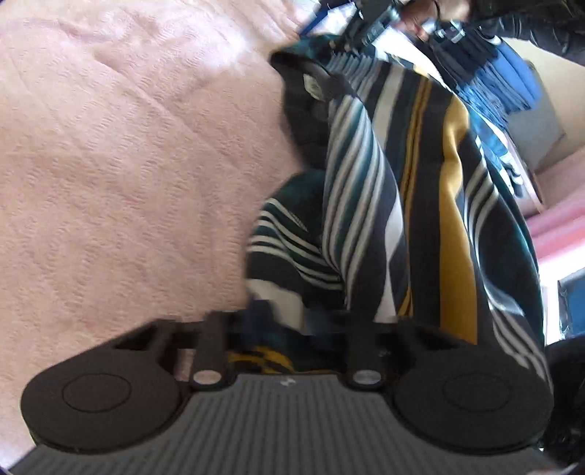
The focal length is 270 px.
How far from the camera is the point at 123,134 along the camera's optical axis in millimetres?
149

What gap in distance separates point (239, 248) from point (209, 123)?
0.325 feet

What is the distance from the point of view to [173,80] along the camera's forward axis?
18.6cm

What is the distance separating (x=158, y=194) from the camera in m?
0.149

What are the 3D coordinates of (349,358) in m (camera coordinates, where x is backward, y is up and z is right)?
(-0.069, -0.032, 0.017)

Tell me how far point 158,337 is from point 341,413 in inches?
2.40

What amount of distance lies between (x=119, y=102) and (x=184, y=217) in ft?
0.358

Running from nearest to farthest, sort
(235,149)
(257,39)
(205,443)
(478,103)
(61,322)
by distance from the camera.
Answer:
(205,443), (61,322), (235,149), (257,39), (478,103)

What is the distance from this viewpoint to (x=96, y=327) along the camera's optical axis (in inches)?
4.31

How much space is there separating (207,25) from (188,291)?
287 mm

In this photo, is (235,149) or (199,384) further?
(235,149)

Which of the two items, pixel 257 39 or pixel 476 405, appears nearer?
pixel 476 405

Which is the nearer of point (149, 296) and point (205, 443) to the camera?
point (205, 443)

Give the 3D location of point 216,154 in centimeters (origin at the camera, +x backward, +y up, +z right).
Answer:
(-17.9, 6.0, -4.9)

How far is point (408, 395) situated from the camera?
0.170ft

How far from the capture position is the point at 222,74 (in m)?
0.211

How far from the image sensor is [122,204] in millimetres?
136

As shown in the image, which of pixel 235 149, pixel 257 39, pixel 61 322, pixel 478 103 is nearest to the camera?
pixel 61 322

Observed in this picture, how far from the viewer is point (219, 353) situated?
7.2 cm

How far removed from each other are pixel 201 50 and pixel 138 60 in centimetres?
6.5

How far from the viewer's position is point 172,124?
16.9 centimetres

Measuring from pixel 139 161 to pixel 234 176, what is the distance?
6.5cm

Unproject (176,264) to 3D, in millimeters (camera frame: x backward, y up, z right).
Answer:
(-140, -13, -60)
